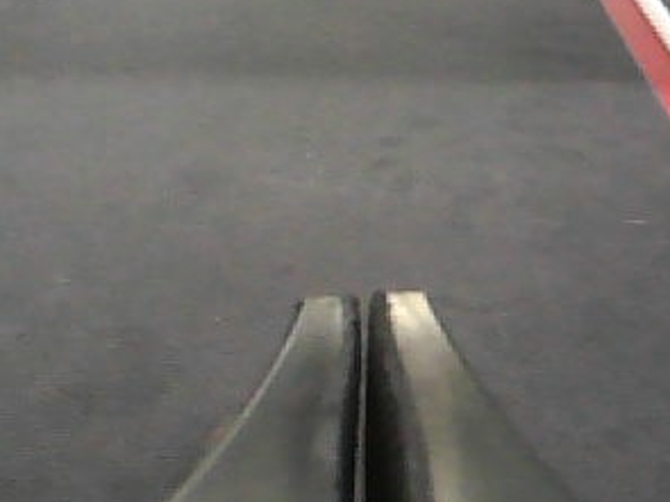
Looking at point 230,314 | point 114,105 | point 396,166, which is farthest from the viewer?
point 114,105

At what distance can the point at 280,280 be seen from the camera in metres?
0.530

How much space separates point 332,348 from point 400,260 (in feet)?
1.453

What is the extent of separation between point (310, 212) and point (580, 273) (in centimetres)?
14.1

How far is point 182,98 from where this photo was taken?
0.706 m

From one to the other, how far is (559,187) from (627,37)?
25.3 cm

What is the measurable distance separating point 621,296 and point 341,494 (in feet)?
1.483

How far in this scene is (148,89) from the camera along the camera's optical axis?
2.358 ft

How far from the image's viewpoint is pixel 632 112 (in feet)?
2.303

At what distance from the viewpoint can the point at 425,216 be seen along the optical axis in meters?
0.584

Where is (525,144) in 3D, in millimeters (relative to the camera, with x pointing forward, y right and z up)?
(659, 112, 63)

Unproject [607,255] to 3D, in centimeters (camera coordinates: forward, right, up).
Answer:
(55.4, 13.3, -0.2)

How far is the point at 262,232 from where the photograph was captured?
1.863 ft

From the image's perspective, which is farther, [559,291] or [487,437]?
[559,291]

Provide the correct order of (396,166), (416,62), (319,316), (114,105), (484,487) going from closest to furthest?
(484,487), (319,316), (396,166), (114,105), (416,62)

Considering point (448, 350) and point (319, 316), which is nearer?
point (448, 350)

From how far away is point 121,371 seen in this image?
0.472m

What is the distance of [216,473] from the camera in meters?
0.087

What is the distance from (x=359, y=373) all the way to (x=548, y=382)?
37.5 cm

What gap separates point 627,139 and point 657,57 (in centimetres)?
14.4

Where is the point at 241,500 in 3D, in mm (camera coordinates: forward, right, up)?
(81, -6, -17)

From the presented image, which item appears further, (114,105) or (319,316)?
(114,105)

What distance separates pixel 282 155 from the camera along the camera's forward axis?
2.105 feet
